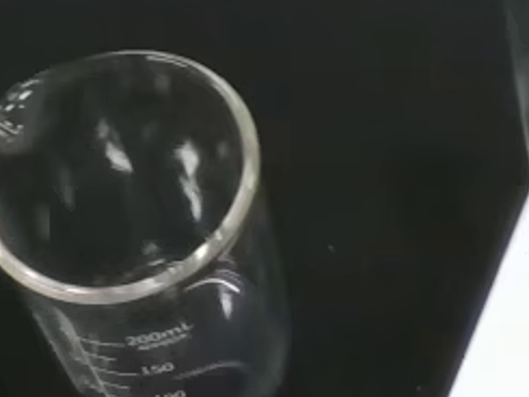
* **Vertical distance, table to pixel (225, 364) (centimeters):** 4.0
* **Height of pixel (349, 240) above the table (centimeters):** 0.0
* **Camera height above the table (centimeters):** 34.3
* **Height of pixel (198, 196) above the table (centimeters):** 5.5
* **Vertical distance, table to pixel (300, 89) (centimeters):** 0.0
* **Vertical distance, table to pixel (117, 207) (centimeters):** 5.3
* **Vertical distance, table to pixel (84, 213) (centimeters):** 5.7
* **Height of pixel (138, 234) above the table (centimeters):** 4.1
